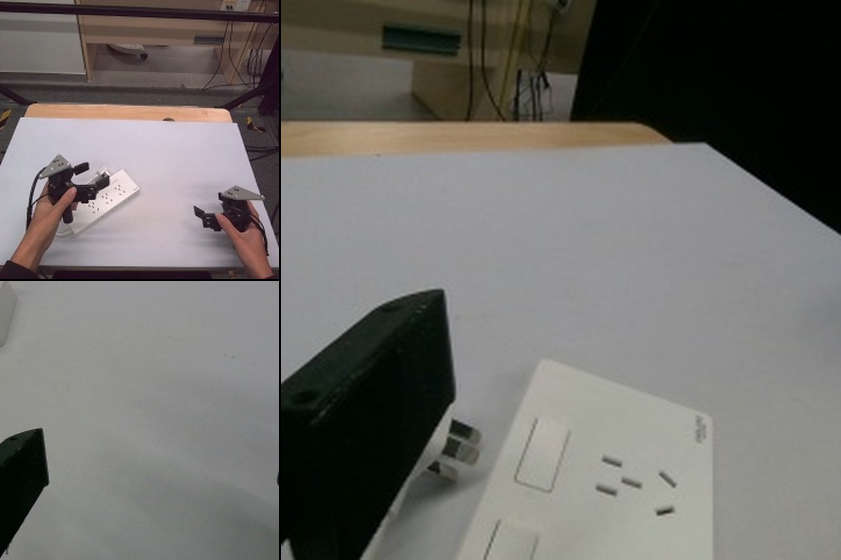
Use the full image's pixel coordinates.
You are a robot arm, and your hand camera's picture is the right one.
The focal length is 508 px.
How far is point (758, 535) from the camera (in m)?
0.217
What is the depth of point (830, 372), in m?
0.329
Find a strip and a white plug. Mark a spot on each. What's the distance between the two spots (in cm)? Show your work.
Strip: pixel (604, 479), depth ≈ 18.8 cm
White plug: pixel (454, 449), depth ≈ 18.6 cm
Difference in the image plane ≈ 5.6 cm
Depth difference = 18.8 − 18.6 = 0.2 cm
Straight-line distance = √(difference in the image plane² + depth difference²) = √(5.6² + 0.2²) = 5.6 cm
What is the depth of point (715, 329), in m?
0.326
